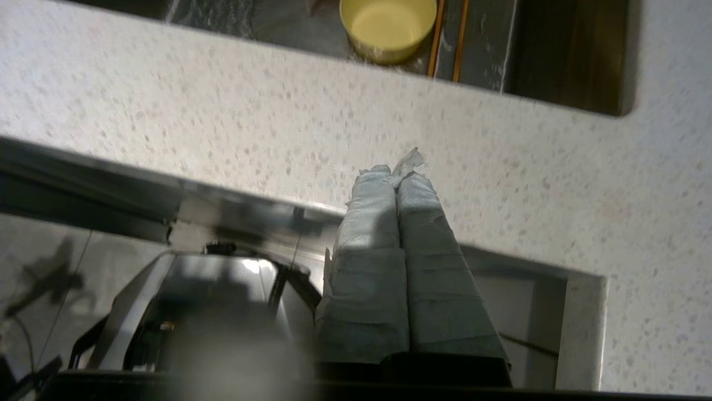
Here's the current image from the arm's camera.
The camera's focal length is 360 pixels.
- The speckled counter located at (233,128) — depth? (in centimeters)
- around 22.4 cm
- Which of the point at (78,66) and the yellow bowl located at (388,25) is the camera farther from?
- the yellow bowl located at (388,25)
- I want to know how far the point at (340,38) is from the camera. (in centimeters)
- around 50.5 cm
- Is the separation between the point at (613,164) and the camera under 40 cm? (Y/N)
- Y
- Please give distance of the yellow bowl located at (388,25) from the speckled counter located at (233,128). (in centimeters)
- around 35.0 cm
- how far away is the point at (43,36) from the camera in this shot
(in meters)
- around 0.238 m
